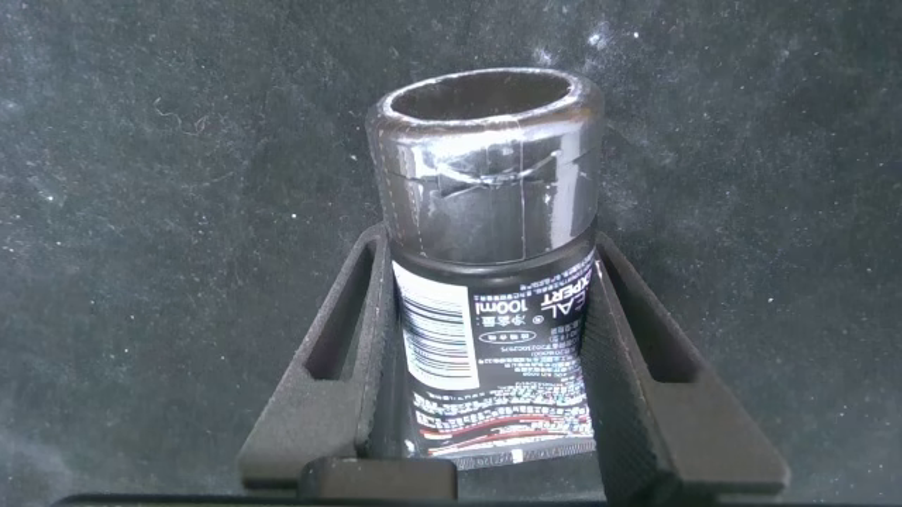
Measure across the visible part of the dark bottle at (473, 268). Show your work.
Real size ≈ 4.2 cm
Opposite edges: (396, 279), (593, 253)
Size in pixels = sqrt((593 - 396)^2 + (279 - 253)^2) = 199 px
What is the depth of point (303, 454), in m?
0.064
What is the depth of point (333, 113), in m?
0.114
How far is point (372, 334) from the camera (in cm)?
8.4
